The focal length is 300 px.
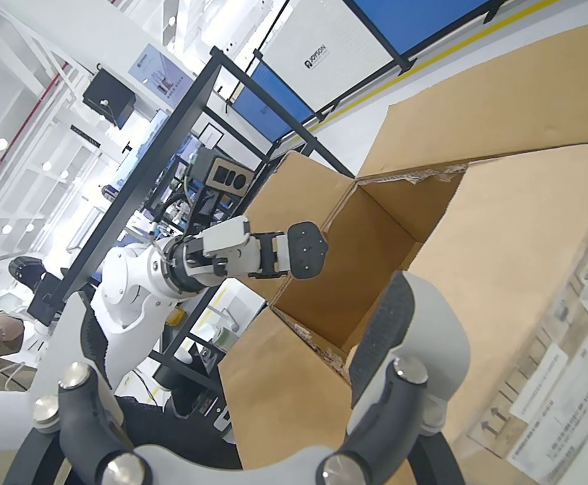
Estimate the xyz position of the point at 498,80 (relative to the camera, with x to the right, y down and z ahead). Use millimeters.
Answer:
(199, -158, 311)

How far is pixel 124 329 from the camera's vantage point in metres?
0.354

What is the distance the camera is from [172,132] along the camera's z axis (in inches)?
29.23

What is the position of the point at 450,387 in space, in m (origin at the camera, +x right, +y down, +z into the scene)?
(0.041, 0.038, 0.080)

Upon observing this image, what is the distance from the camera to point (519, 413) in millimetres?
196

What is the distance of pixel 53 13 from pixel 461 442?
4.996 m

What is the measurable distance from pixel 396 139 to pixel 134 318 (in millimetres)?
420

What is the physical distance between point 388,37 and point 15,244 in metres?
6.132

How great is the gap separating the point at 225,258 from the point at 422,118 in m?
0.302

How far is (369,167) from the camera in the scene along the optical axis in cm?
44.5

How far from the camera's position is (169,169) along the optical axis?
1.608m

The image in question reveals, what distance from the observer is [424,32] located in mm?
2308

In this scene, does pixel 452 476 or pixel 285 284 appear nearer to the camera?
pixel 452 476

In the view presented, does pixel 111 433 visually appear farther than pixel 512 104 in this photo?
No

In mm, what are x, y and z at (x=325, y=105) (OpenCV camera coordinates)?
(341, -1487, 3379)

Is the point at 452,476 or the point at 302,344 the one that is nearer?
the point at 452,476

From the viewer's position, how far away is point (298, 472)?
59 millimetres

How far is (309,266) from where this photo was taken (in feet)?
1.006

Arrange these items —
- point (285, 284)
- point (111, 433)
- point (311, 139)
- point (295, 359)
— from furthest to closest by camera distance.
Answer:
1. point (311, 139)
2. point (285, 284)
3. point (295, 359)
4. point (111, 433)

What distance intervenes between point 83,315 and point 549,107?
0.345 metres

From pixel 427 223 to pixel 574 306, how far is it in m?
0.260

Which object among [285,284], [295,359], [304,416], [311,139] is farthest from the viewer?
[311,139]

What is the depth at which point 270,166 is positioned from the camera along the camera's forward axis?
3.661ft
